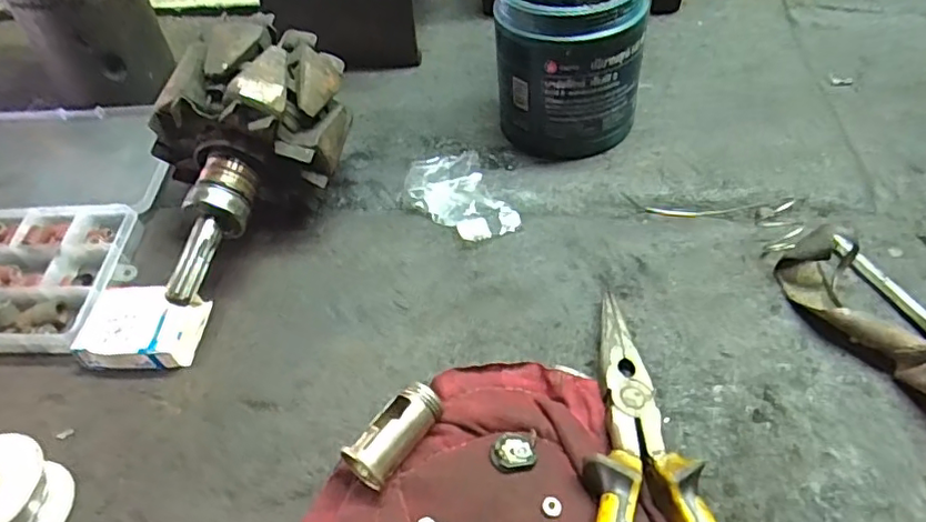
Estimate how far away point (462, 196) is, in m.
0.374
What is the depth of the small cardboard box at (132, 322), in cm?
35.2
